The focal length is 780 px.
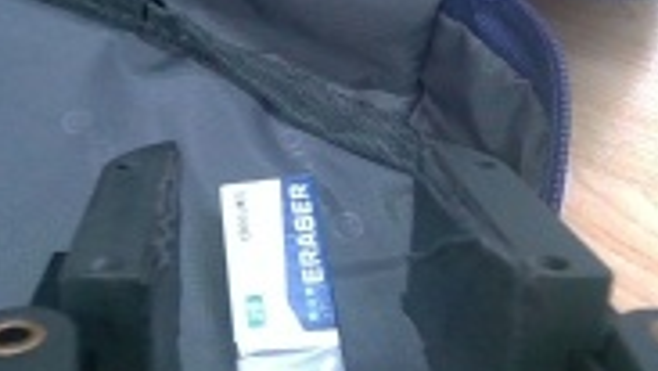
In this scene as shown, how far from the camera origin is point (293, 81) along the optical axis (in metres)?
0.169

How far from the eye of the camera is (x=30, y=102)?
162mm

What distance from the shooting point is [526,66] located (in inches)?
5.56

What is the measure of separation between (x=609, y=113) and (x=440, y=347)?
4.36 inches

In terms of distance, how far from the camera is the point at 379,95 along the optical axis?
0.167 m

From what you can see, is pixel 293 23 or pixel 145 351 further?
pixel 293 23

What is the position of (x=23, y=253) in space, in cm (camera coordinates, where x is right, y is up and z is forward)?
(-5.8, -1.3, 14.3)

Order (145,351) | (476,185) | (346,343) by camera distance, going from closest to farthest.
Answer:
(145,351) → (476,185) → (346,343)

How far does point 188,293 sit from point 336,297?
0.087ft

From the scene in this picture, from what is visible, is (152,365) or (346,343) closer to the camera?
(152,365)

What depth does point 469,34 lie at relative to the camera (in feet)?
0.493

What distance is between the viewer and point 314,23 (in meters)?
0.166

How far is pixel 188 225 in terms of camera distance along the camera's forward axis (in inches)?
5.86

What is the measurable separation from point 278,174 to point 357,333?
0.037 meters

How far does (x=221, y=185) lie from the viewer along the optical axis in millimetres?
154

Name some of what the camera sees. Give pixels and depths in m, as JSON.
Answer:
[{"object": "white eraser", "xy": [285, 300], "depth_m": 0.131}]

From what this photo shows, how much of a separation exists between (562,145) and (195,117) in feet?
0.245

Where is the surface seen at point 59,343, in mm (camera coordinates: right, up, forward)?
(-23, -13, 64)
